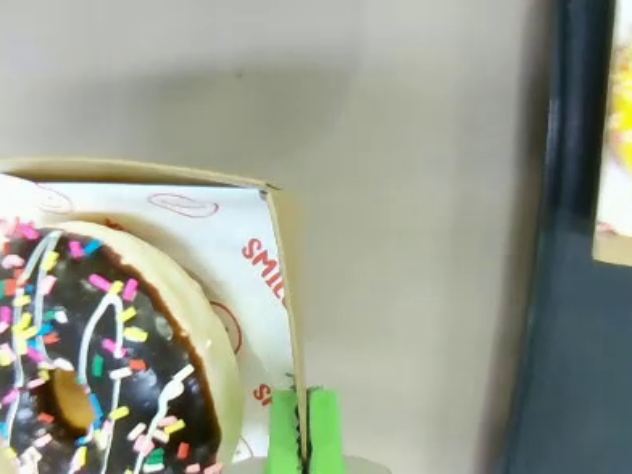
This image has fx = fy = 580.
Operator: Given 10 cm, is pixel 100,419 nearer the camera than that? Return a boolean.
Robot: false
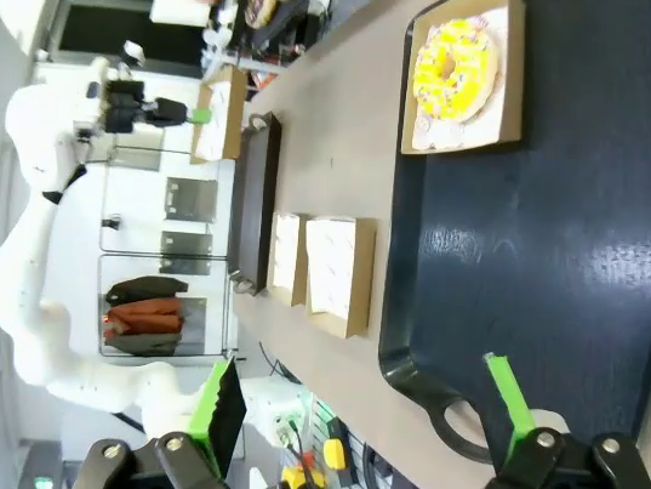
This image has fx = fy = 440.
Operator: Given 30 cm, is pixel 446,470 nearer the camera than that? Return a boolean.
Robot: false
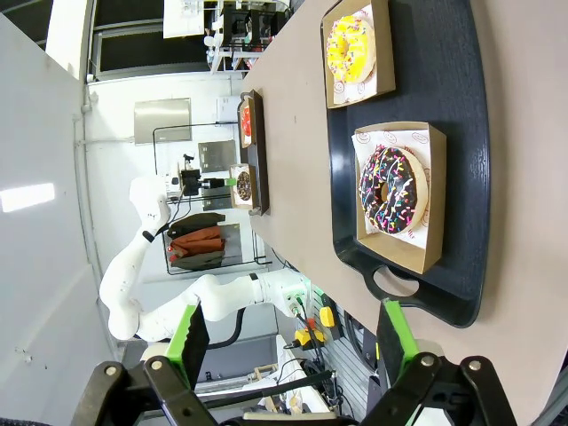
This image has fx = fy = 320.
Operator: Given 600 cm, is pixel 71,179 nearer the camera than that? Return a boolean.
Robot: true
